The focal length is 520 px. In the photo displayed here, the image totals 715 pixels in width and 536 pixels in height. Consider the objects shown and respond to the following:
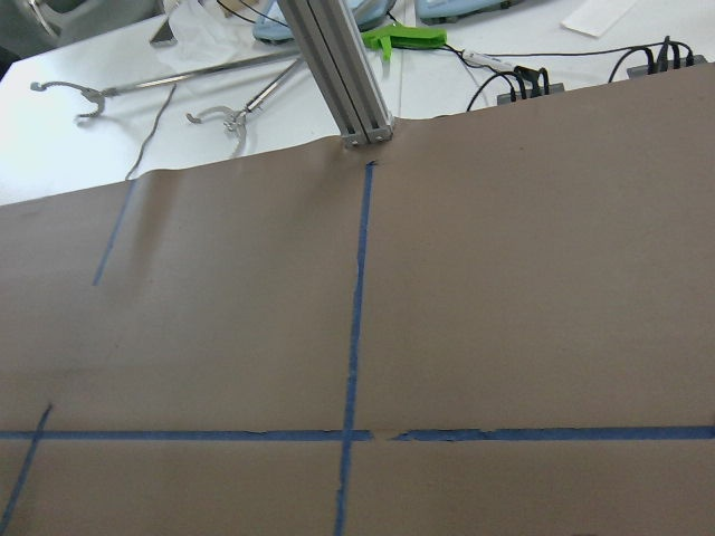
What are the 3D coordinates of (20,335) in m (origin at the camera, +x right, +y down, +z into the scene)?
(-0.470, 0.096, 0.715)

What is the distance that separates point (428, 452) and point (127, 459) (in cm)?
32.9

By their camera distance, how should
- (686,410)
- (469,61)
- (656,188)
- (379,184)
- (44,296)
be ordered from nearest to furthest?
(686,410) < (656,188) < (379,184) < (44,296) < (469,61)

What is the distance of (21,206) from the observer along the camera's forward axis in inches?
34.83

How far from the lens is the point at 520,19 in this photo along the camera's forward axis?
851 millimetres

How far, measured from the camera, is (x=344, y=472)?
1.547 ft

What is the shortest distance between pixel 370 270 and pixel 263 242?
0.516ft

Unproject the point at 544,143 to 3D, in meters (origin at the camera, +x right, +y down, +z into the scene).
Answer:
(0.210, -0.139, 0.584)

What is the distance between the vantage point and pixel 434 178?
0.612 metres

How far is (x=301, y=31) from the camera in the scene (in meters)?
0.537

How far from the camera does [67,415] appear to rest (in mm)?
615

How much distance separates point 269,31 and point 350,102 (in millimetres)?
546

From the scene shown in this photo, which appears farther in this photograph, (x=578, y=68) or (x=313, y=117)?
(x=313, y=117)

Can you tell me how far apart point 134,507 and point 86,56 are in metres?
1.220

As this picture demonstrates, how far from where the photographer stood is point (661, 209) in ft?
1.635

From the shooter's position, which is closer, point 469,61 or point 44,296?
point 44,296

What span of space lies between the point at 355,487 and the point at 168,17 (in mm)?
1181

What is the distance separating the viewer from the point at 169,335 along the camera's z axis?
626 mm

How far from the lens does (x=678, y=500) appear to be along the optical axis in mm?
380

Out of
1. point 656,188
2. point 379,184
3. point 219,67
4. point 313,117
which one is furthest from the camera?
point 219,67

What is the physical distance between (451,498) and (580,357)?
165mm

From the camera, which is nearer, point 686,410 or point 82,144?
point 686,410

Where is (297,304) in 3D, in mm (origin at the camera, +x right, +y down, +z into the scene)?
(-69, 43, 586)
